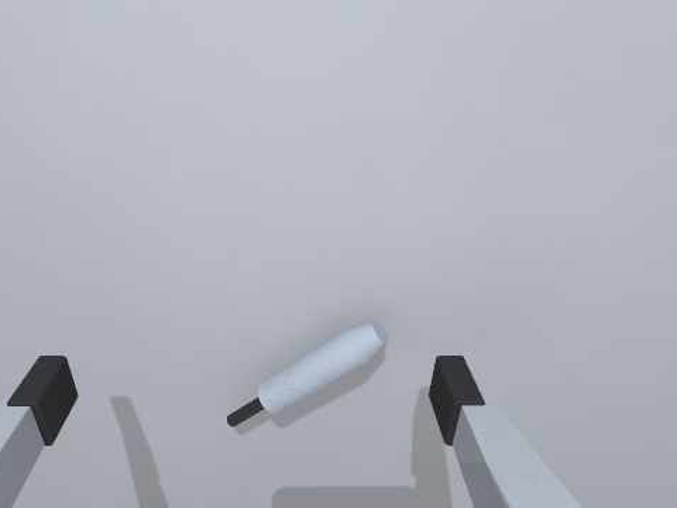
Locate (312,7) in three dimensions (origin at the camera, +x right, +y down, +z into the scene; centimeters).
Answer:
(-0.5, -4.4, 8.3)

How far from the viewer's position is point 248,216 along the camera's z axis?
0.352 feet

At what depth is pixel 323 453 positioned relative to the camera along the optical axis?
0.162 metres

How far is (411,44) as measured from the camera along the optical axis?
0.088 meters

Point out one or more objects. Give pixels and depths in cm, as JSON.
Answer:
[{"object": "plug", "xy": [315, 370], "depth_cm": 12.5}]

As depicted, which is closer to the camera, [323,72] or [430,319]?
[323,72]

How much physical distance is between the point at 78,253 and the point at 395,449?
11.9 centimetres

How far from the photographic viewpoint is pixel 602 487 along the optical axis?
175mm

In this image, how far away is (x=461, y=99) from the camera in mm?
94

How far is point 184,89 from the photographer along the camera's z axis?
0.090 m

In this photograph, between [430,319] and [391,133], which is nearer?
[391,133]

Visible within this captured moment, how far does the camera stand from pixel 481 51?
0.293 ft

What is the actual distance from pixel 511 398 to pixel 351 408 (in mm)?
48

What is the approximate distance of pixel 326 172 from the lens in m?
0.102

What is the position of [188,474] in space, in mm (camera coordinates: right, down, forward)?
(-56, 83, 169)

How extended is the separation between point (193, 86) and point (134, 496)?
16.5 cm

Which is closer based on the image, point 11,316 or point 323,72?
point 323,72

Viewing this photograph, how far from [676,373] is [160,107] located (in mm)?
154
